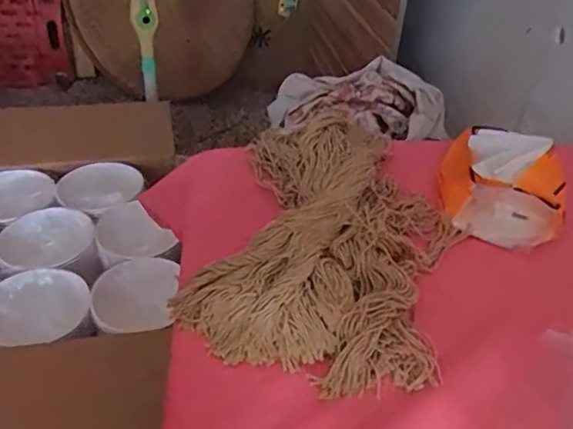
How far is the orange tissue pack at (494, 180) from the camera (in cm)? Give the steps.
Edges: (438, 184), (566, 184)
Actual size ≈ 13.5 cm
Size in pixels = 566 - 438 = 128 px
Focal length ≈ 560 px
Distance = focal length × actual size / size in pixels = 560 × 13.5 / 128 = 59.1 cm
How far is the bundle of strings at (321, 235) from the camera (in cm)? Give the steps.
Edges: (346, 106), (218, 357)
Actual size ≈ 27.9 cm
Size in pixels = √((346 - 218)² + (357 - 106)²) = 282 px
Distance = focal length × actual size / size in pixels = 560 × 27.9 / 282 = 55.4 cm
